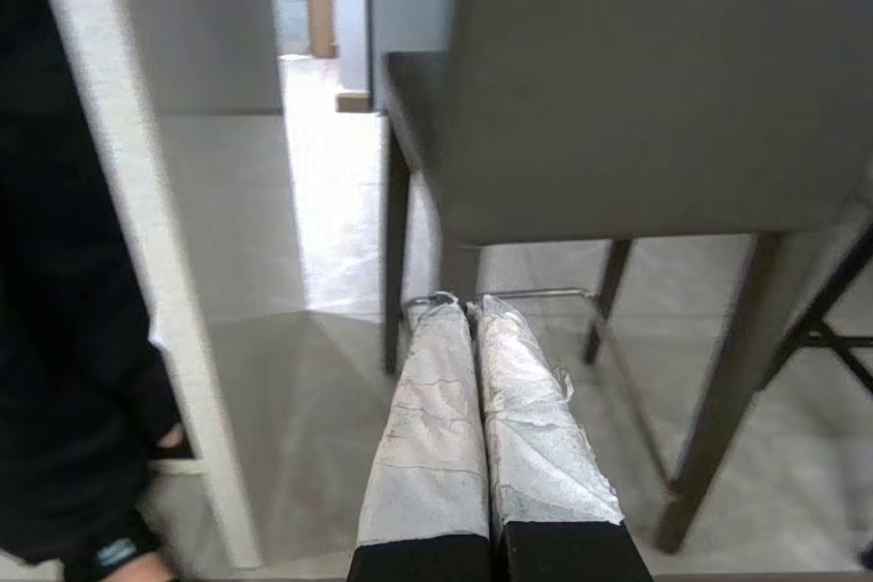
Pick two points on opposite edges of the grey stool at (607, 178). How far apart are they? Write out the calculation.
Physical size ≈ 51.4 cm
Opposite edges: (383, 68), (805, 275)
Size in the image = √((805 - 383)² + (275 - 68)²) = 470 px
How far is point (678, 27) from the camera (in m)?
0.432
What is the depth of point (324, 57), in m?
2.556
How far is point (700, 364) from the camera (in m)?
1.241
